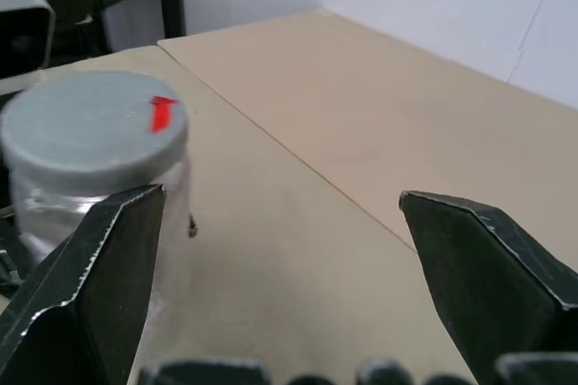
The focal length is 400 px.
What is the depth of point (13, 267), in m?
0.124
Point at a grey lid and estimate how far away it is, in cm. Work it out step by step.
Position in the image: (75, 135)
Opposite edges: (4, 158), (184, 109)
Size in pixels = sqrt((184 - 4)**2 + (158 - 109)**2) = 187 px
Real size ~ 5.0 cm
Depth = focal length * real size / size in pixels = 400 * 5.0 / 187 = 10.7 cm
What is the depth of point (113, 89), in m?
0.130
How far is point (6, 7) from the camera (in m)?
0.137
